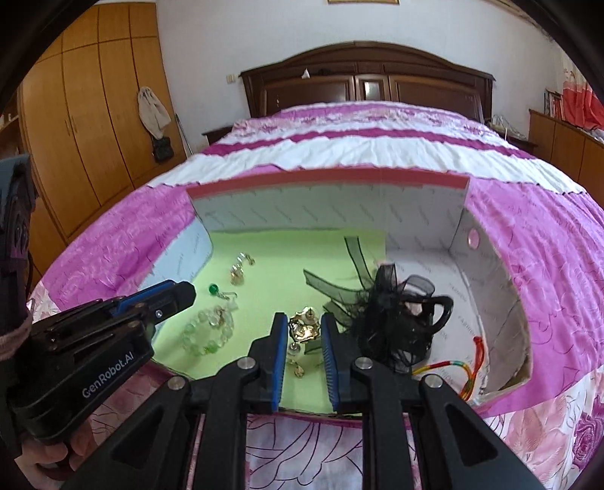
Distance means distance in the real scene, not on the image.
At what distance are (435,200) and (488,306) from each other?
9.6 centimetres

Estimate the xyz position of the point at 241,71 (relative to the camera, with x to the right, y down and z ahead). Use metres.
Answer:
(-0.515, -1.604, 1.410)

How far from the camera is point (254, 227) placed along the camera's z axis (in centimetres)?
23.7

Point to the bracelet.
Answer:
(207, 332)

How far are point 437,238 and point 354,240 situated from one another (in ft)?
0.27

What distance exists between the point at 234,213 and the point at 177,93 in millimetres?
2426

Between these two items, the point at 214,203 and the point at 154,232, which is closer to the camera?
the point at 214,203

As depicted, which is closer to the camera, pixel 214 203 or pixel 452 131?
pixel 214 203

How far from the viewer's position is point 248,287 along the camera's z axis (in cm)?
20.9

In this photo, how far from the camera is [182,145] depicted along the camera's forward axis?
1.94 metres

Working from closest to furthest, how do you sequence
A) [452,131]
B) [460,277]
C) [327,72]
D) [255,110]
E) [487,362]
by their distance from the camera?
1. [487,362]
2. [460,277]
3. [452,131]
4. [327,72]
5. [255,110]

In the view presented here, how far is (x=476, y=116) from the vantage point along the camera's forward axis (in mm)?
1077

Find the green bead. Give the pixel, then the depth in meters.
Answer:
(214, 289), 0.208 meters

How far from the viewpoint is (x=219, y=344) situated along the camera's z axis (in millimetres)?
165

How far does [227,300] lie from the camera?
20.0cm

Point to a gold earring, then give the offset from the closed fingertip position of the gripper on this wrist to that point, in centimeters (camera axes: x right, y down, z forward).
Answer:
[304, 326], offset (0.0, -0.2, -1.0)

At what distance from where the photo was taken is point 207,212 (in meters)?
0.23

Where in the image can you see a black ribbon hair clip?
[392, 313]

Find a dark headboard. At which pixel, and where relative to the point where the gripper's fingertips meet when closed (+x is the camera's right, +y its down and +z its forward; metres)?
(366, 78), offset (0.454, -1.346, 1.096)

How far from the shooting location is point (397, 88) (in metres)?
1.19

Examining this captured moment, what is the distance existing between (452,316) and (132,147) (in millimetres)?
2267

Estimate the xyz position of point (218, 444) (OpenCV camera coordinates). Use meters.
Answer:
(-0.021, 0.046, 0.042)

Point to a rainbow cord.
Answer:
(468, 372)
